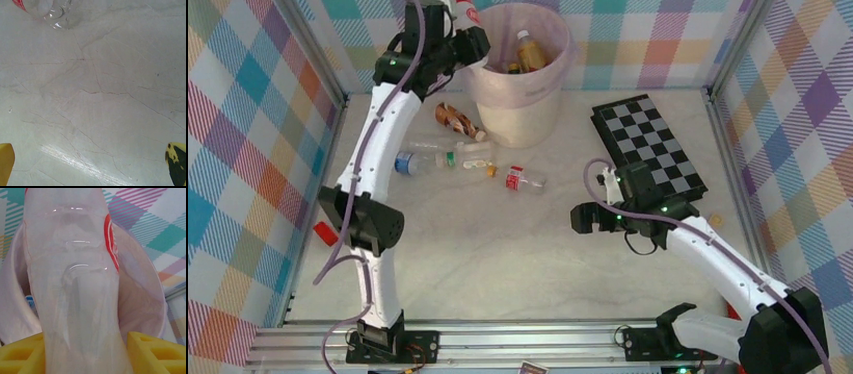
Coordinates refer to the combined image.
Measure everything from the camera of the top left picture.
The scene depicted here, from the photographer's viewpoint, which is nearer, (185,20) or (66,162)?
(185,20)

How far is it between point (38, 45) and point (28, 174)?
0.704ft

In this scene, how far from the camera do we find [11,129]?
259mm

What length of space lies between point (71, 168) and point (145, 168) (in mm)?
102

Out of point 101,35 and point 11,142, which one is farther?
point 11,142

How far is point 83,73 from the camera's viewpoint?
0.227m

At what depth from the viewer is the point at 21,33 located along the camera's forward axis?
27.2 cm

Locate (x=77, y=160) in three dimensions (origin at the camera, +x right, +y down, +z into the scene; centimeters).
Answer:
(-2.3, 9.7, 21.7)

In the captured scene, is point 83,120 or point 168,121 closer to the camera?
point 168,121

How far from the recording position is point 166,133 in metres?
0.186

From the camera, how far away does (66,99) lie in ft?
0.761

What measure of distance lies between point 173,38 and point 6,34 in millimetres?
284

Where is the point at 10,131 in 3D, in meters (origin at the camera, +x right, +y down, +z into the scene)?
(-0.144, 0.068, 0.259)

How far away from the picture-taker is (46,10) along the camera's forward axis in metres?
0.200

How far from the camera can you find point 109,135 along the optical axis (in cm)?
20.7

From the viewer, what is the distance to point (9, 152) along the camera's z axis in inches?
3.44

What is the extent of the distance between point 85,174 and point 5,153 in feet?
0.513
